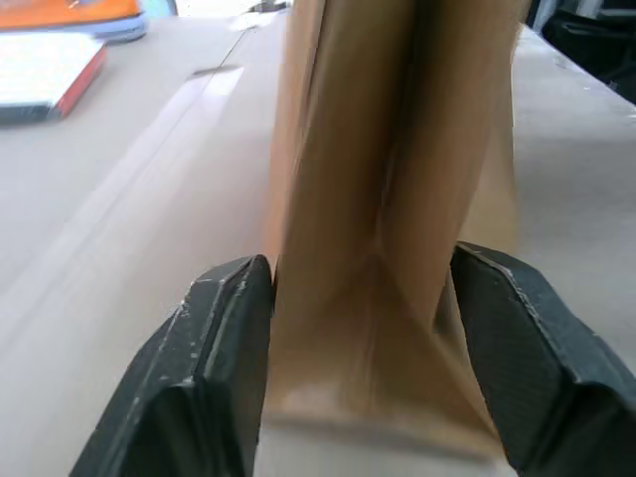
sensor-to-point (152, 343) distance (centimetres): 6.2
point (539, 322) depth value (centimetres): 6.4
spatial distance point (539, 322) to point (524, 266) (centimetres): 1.6
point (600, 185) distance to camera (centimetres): 23.0
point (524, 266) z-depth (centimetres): 7.6
